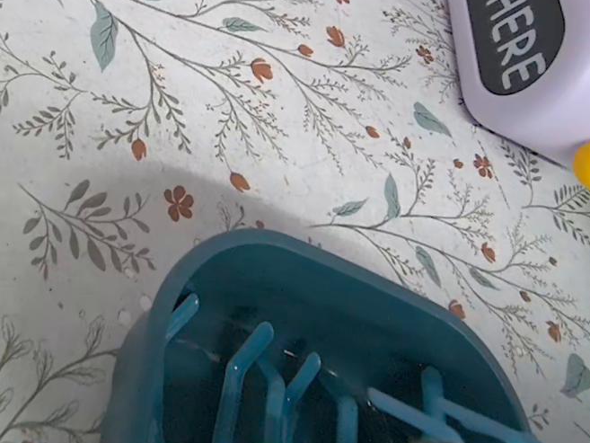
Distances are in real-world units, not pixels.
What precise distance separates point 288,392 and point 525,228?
0.231 meters

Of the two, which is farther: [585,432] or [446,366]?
[585,432]

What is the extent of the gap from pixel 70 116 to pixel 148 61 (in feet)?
0.185

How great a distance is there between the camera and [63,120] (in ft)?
0.835

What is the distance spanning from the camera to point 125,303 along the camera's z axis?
24.7 centimetres

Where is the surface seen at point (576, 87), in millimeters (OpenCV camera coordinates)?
(151, -74, 383)

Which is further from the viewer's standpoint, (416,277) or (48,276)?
(416,277)

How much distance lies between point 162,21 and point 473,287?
221mm

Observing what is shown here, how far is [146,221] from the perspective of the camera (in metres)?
0.265

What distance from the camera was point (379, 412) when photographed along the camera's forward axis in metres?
0.272

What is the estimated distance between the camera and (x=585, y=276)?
0.448 metres

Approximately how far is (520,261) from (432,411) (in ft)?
0.575

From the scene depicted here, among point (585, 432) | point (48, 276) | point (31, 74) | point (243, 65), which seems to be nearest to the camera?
point (48, 276)

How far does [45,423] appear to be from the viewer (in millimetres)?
214

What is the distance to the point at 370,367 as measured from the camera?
0.921 feet

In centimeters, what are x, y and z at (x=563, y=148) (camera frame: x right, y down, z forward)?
(15.6, -4.5, 41.7)

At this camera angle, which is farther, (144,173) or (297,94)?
(297,94)

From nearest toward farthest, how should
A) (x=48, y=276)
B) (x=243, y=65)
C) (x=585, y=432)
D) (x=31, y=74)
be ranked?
(x=48, y=276) → (x=31, y=74) → (x=243, y=65) → (x=585, y=432)

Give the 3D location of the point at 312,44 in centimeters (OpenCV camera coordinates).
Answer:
(0.8, -10.3, 37.5)

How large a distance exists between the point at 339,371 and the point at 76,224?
0.127 meters

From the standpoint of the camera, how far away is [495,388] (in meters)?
0.267

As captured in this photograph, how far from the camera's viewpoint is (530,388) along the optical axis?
37.3cm
